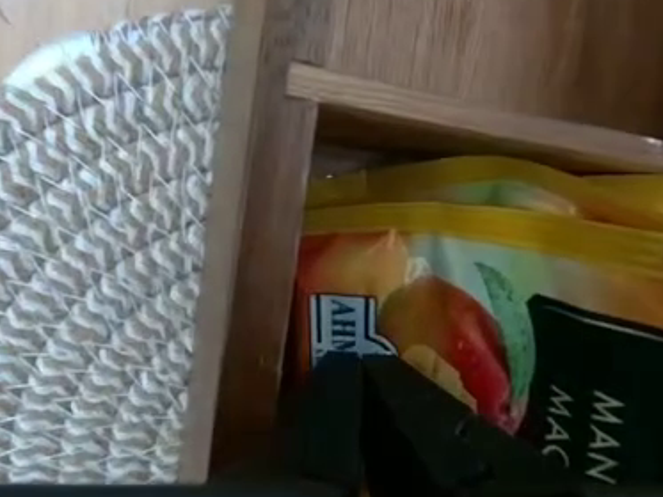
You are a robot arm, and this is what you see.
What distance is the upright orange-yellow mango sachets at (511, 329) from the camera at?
100 millimetres
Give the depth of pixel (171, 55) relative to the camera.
112 millimetres
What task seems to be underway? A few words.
Picking a sachet from a box
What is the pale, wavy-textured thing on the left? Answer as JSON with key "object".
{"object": "woven mat"}
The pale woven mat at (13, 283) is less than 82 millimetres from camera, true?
no
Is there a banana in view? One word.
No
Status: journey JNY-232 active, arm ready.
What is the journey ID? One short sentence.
The journey ID is JNY-232.
